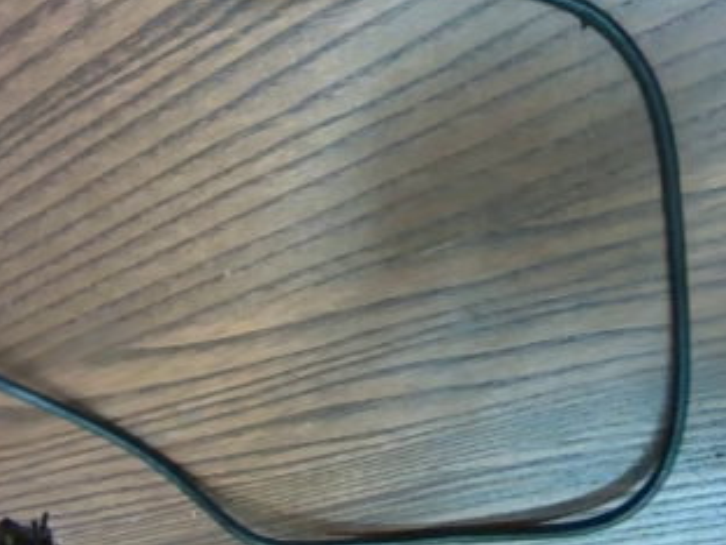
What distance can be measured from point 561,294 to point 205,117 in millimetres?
118

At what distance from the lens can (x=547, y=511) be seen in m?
0.235

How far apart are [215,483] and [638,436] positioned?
0.470ft

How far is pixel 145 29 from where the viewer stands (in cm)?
23.0

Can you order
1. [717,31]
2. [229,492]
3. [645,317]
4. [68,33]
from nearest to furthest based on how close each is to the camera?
1. [717,31]
2. [645,317]
3. [68,33]
4. [229,492]

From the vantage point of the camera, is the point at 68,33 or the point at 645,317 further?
the point at 68,33

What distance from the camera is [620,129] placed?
20.1cm

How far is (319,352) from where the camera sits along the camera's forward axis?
0.794ft

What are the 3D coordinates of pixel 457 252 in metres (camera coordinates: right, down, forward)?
(0.028, -0.006, 0.222)

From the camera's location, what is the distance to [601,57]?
0.198m

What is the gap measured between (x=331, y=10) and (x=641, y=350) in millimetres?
131

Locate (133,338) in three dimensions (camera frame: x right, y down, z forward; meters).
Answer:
(-0.076, 0.022, 0.259)

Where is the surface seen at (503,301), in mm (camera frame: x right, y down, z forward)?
(42, 9, 222)

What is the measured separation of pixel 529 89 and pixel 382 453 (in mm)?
123

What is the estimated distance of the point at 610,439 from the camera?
0.735ft

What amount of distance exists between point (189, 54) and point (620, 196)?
0.131 m

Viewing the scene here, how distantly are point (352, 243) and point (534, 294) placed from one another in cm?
5.6

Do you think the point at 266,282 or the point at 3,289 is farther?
the point at 3,289

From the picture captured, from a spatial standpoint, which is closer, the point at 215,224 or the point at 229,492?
the point at 215,224

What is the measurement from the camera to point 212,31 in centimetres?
22.4

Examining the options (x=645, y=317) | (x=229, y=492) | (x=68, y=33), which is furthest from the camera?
(x=229, y=492)

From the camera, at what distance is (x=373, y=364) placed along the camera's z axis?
9.38 inches

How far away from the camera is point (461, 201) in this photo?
0.218 m
